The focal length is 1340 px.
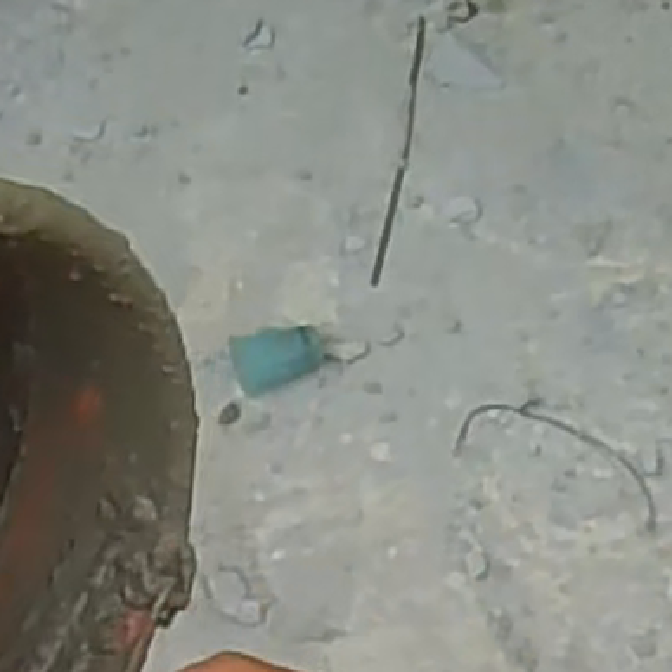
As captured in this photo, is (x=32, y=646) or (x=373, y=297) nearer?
(x=32, y=646)

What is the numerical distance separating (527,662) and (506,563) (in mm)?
103

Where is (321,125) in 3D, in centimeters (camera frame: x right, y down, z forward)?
(-1.8, -25.9, 164.0)

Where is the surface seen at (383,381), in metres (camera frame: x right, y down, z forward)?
(0.055, 0.052, 1.541)

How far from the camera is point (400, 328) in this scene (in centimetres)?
155.9

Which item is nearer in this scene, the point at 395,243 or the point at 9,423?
the point at 9,423

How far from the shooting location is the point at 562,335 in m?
1.543

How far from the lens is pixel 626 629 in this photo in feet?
4.669

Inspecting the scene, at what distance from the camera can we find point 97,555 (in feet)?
1.736

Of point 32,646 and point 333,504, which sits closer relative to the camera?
point 32,646

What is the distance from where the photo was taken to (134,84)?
1.677 metres

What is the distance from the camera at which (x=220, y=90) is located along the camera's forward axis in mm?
1662

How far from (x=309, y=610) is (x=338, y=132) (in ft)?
1.877

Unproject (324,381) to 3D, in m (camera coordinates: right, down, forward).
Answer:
(-0.012, 0.052, 1.537)

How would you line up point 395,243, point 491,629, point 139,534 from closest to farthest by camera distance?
1. point 139,534
2. point 491,629
3. point 395,243

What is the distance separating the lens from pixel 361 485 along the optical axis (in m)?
1.500

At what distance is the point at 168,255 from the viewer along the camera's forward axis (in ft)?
5.204

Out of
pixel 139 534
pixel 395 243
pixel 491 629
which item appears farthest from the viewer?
pixel 395 243

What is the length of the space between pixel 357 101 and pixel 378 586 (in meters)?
0.590

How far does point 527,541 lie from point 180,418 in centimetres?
100.2

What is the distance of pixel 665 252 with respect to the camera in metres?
1.563

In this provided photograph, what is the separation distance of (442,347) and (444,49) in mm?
393

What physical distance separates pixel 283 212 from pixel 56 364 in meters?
1.094
